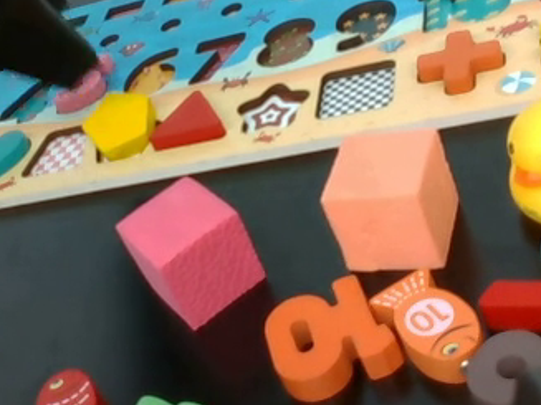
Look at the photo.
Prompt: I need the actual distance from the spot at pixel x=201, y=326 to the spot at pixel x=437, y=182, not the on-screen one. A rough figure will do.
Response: Close to 9 cm.

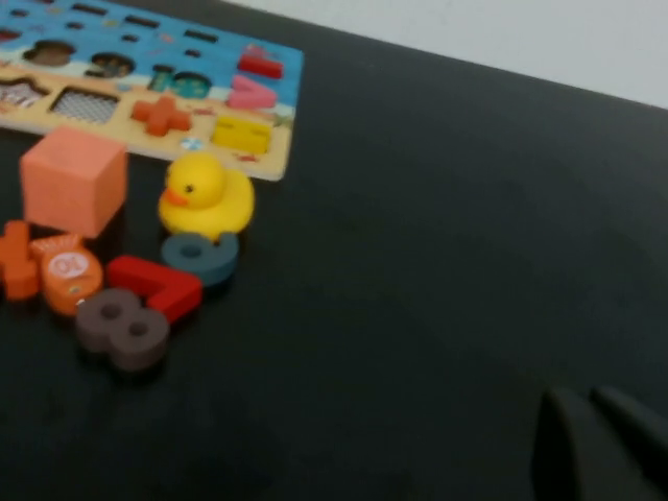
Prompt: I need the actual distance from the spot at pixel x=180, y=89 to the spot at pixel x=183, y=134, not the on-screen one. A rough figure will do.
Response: Close to 4 cm.

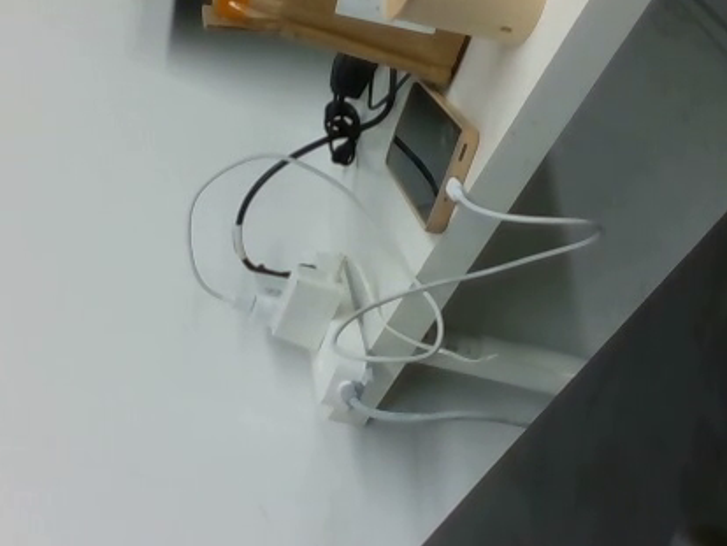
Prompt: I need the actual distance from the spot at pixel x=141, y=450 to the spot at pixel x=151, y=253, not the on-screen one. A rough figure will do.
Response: Close to 17 cm.

